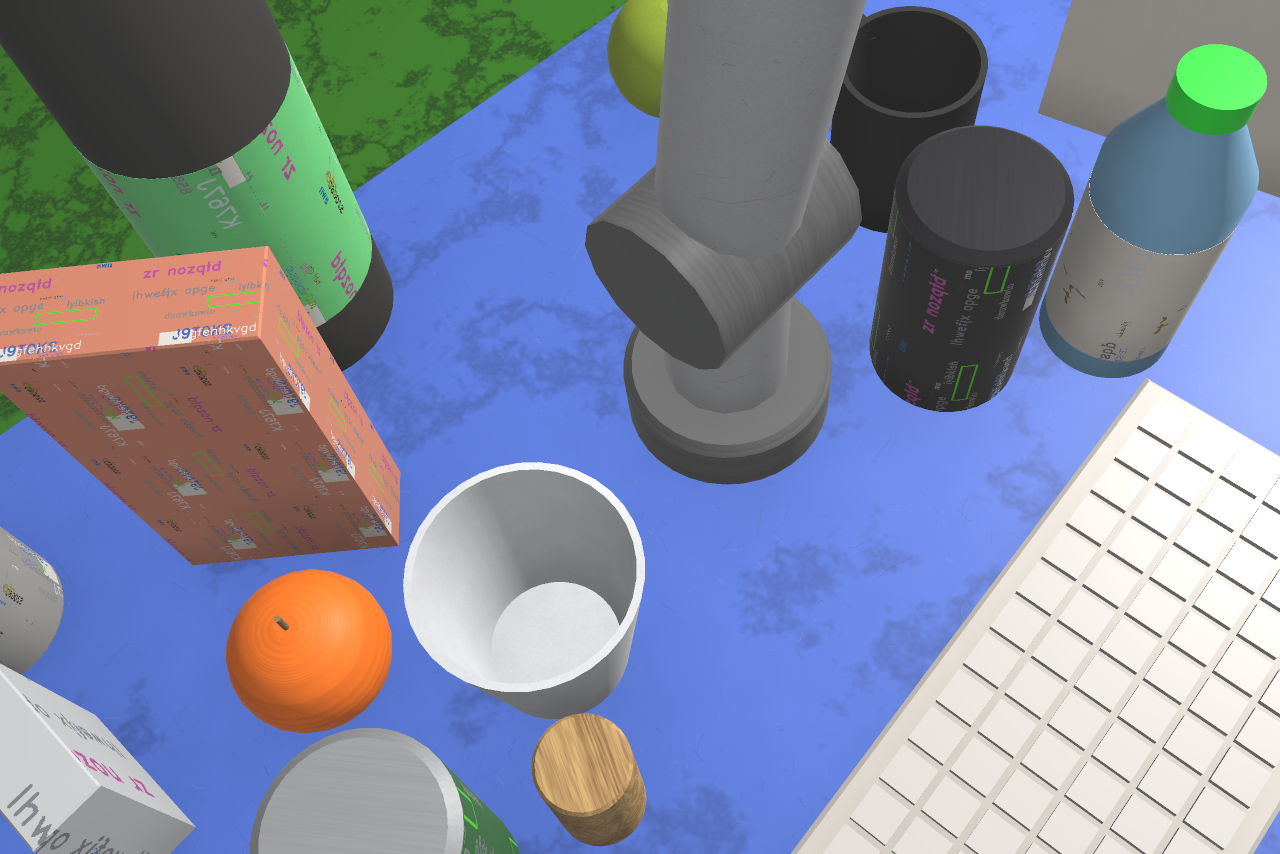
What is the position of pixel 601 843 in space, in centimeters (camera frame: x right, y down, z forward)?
(-1.5, 16.0, 47.9)

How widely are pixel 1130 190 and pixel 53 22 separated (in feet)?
1.23

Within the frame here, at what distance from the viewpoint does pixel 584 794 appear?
43.0 cm

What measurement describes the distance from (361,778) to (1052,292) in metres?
0.36

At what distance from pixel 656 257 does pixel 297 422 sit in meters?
0.14

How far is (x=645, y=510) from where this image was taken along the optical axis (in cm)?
55.0

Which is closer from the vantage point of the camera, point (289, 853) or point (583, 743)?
point (289, 853)

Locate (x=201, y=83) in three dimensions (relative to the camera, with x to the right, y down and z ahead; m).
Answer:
(-0.151, -0.118, 0.428)

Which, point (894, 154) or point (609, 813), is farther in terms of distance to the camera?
point (894, 154)

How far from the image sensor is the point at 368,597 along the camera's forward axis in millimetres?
499

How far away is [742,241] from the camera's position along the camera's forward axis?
0.41 meters

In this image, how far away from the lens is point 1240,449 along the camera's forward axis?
20.58 inches

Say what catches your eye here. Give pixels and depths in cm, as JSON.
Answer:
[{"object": "cylinder", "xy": [589, 779], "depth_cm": 43.2}, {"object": "can", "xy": [966, 264], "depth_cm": 45.6}]

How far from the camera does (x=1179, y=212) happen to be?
1.506 feet

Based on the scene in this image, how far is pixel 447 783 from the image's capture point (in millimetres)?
382

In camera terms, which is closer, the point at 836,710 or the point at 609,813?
the point at 609,813

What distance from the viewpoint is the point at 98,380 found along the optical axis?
0.41 metres

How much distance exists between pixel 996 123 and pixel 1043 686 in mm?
296
